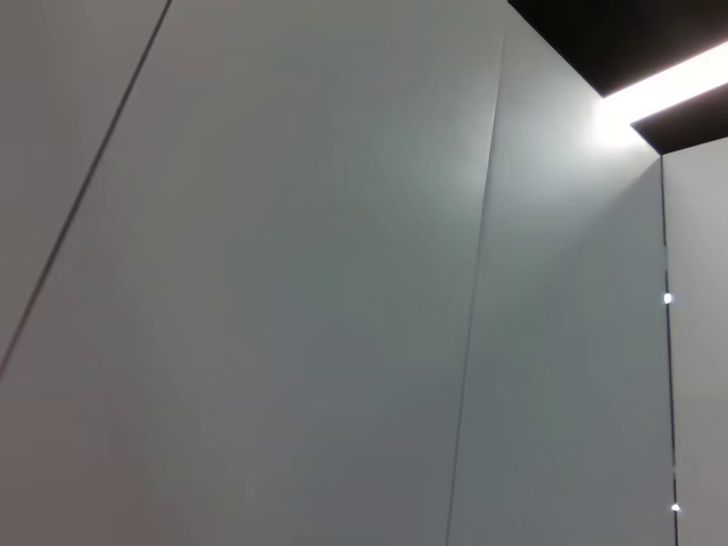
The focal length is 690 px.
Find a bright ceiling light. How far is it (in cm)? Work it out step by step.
Pixel: (660, 96)
Edges: (659, 72), (674, 105)
Size in the image = √((674 − 659)² + (105 − 72)²) = 36 px
True size ≈ 12.1 cm
Distance = focal length × true size / size in the image = 690 × 12.1 / 36 = 231.9 cm
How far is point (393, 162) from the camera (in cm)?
70.0
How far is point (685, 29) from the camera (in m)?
2.382
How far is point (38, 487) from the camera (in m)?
0.416
